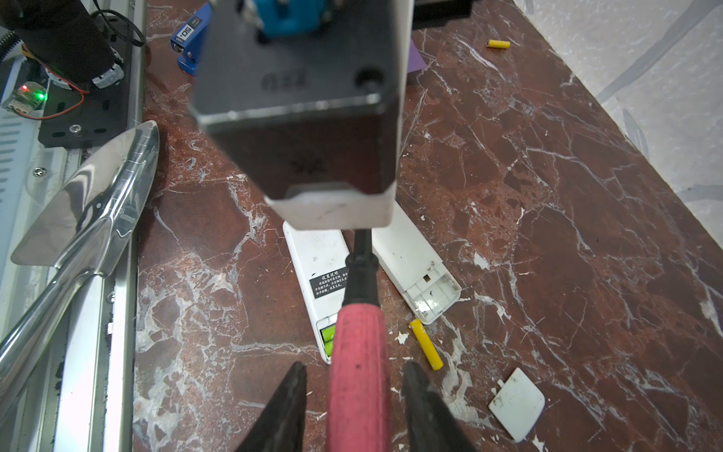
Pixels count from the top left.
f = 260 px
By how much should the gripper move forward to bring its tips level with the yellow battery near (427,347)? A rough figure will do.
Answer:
10 centimeters
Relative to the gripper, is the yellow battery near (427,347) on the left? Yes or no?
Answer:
no
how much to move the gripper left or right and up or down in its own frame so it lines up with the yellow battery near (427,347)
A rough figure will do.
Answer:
7 centimeters right, 11 centimeters down
